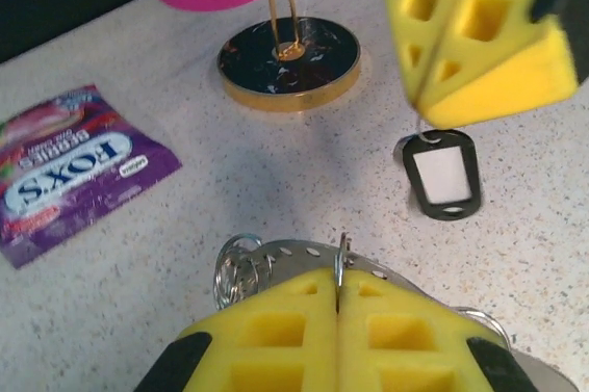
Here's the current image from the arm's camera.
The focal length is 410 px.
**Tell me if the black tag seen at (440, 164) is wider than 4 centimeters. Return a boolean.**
false

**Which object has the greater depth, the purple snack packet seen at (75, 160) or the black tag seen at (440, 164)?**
purple snack packet

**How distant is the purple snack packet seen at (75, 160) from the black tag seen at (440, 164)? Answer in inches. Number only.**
12.5

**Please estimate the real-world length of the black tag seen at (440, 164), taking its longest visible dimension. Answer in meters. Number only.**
0.028

